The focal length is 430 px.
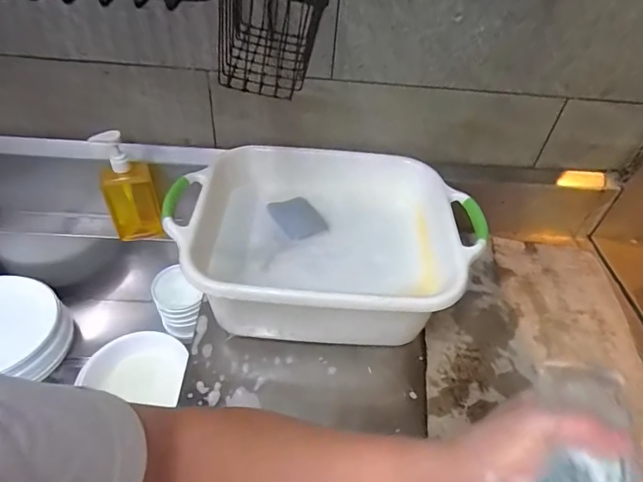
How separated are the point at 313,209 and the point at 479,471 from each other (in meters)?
0.514

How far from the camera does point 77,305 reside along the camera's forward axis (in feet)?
3.171

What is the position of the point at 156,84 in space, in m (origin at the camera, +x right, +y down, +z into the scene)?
(-0.275, -0.261, 0.718)

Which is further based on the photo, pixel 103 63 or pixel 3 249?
pixel 3 249

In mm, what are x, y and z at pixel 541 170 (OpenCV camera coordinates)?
(423, -136, 829)

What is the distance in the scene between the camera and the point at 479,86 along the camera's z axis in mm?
713

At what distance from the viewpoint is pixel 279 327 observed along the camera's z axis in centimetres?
67.9

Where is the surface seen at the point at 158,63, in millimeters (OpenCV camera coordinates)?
(-262, -285, 693)

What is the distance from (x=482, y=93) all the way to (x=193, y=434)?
26.41 inches

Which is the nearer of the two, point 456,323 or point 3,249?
point 456,323

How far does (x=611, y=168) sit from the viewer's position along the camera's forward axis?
2.676ft

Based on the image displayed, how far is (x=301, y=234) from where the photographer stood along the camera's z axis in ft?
2.390

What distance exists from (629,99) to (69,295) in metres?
1.161

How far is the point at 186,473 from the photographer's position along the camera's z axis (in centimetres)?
31.1

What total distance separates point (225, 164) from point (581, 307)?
0.684 metres

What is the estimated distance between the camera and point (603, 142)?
788mm

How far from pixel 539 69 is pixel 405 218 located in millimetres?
317

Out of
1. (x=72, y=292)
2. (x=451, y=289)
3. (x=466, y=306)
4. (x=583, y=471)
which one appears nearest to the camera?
(x=583, y=471)

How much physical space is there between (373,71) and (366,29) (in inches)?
2.57

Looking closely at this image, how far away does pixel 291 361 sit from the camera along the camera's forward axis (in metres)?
0.681

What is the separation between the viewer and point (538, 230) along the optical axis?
2.920ft

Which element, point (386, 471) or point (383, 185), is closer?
point (386, 471)

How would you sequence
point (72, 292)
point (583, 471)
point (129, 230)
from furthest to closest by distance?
point (72, 292)
point (129, 230)
point (583, 471)
